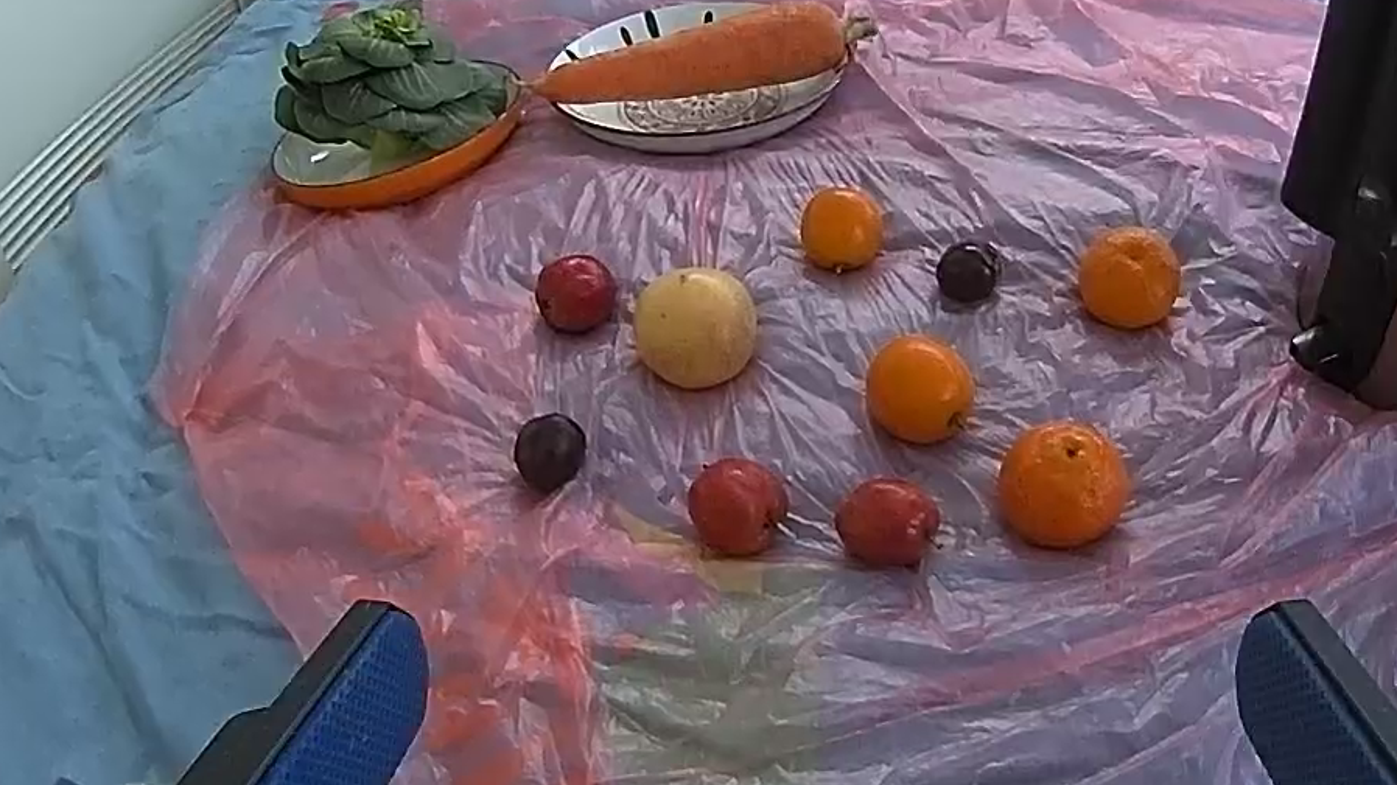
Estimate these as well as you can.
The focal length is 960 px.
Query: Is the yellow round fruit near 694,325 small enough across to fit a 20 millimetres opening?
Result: no
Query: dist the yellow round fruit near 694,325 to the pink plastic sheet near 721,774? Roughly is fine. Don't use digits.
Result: one hundred seventy-nine millimetres
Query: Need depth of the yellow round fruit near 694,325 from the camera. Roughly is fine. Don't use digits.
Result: three hundred seventy-six millimetres
